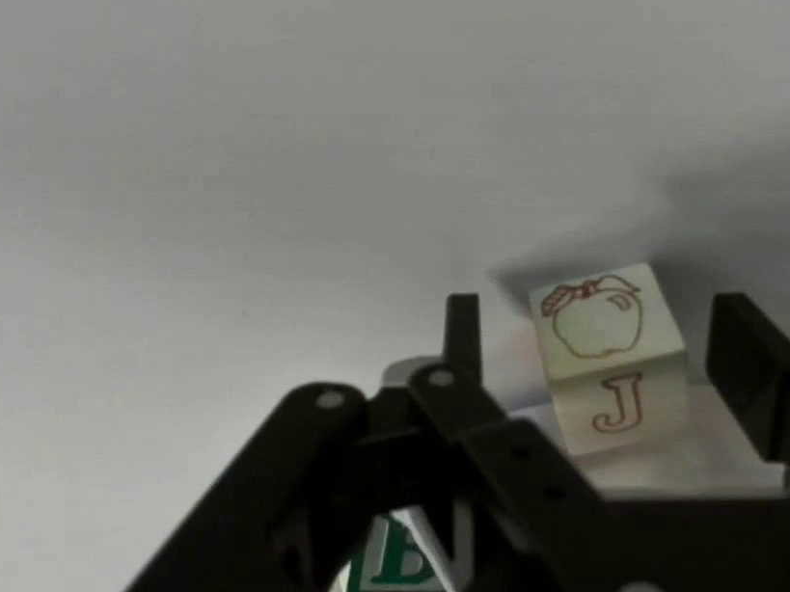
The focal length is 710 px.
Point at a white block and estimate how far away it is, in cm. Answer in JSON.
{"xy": [613, 354], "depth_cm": 15.1}
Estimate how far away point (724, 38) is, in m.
0.135
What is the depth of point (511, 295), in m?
0.173
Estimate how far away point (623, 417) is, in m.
0.160
